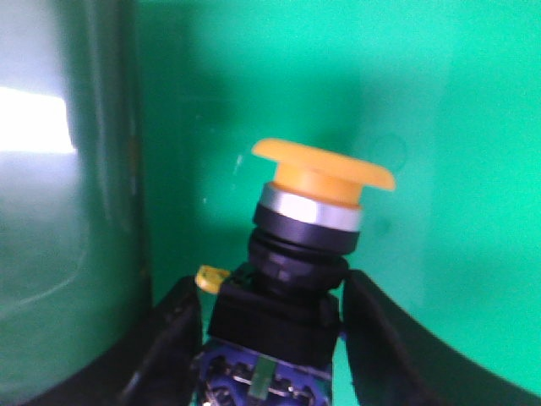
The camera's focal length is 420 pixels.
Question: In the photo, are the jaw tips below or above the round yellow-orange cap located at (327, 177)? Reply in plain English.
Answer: In the photo, the jaw tips are below the round yellow-orange cap located at (327, 177).

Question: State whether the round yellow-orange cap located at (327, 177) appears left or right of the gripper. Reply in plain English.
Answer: For alignment with the round yellow-orange cap located at (327, 177), the direction of travel is right.

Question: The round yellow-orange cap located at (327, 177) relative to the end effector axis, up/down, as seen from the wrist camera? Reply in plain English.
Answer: In the tool frame, the up-or-down offset from the tool line to the round yellow-orange cap located at (327, 177) is 4.0 centimeters up.

